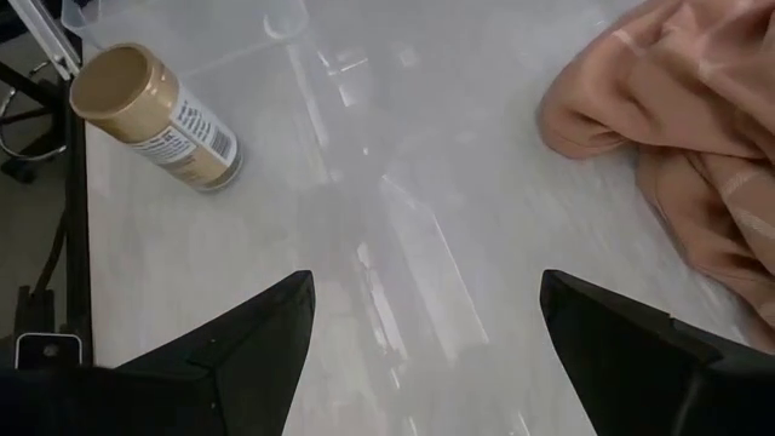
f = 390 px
- how wide would u say the tan lid located at <125, 85> is
- roughly 0.061 m
- Depth of the tan lid located at <125, 85> from the viewer?
- roughly 0.239 m
